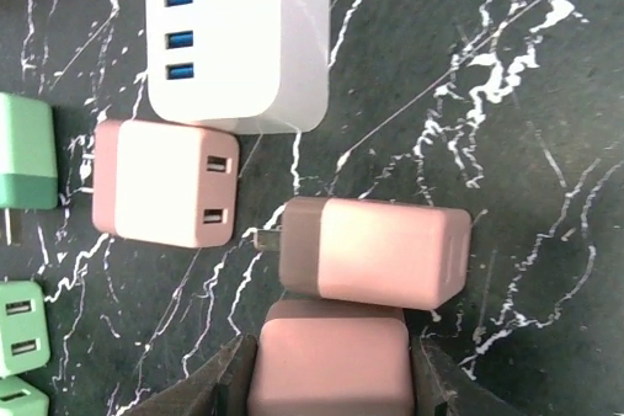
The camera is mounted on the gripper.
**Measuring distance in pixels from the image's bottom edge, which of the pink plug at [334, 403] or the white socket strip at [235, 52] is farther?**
the white socket strip

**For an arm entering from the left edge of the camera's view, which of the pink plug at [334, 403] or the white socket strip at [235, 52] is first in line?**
the white socket strip

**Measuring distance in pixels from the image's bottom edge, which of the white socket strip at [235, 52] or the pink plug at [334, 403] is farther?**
the white socket strip

